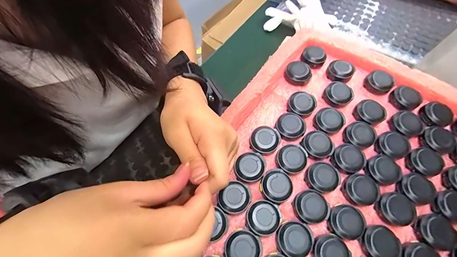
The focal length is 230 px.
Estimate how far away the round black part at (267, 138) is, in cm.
23.5
